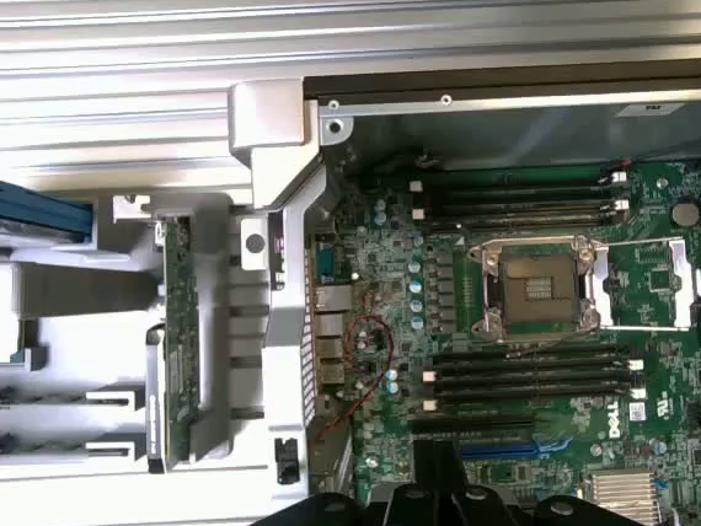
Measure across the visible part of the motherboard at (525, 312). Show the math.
Actual span ≈ 25.1 cm
Opposite edges: (523, 169), (530, 505)
Apparent span = √((530 - 523)² + (505 - 169)²) = 336 px
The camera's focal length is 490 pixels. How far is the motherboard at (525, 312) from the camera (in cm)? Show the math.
Depth = focal length × actual span / apparent span = 490 × 25.1 / 336 = 36.6 cm
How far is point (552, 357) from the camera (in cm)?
36.0
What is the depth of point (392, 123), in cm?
24.2
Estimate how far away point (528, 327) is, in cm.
36.2
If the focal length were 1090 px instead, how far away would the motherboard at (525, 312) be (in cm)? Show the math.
Depth = focal length × actual span / apparent span = 1090 × 25.1 / 336 = 81.4 cm
